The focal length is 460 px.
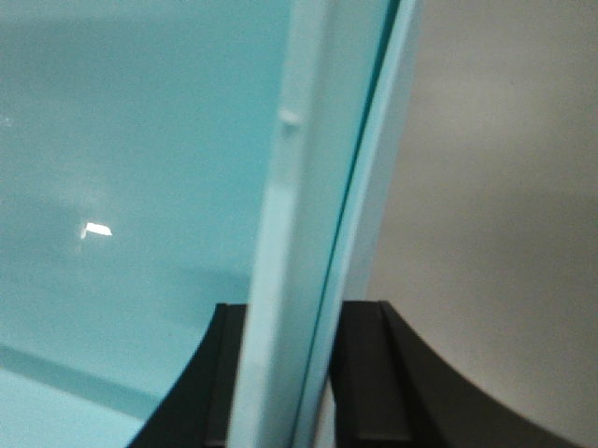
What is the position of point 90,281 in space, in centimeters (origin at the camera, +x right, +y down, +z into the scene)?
(-9.5, 3.4, 21.2)

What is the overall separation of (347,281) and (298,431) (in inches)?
1.29

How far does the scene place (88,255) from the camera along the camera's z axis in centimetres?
21.1

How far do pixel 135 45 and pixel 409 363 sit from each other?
0.569ft

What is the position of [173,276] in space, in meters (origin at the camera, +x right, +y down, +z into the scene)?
(-0.055, 0.030, 0.201)

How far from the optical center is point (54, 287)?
0.22 metres

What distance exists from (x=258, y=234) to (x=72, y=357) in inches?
4.53

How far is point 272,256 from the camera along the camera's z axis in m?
0.10

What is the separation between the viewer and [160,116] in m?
0.20

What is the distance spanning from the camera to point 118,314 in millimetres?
211

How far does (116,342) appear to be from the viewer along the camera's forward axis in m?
0.22

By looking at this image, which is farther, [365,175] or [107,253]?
[107,253]

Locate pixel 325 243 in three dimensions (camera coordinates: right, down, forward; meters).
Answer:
(0.006, 0.007, 0.098)

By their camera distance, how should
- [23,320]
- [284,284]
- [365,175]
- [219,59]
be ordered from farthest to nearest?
[23,320] → [219,59] → [365,175] → [284,284]

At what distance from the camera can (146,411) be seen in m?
0.23

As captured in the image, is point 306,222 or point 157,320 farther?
point 157,320

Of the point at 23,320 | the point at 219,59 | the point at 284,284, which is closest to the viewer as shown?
the point at 284,284

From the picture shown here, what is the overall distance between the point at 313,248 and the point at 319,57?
4.6cm

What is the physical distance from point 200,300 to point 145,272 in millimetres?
27

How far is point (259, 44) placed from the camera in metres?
0.19

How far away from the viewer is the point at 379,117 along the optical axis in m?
0.12

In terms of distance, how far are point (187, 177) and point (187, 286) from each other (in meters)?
0.05
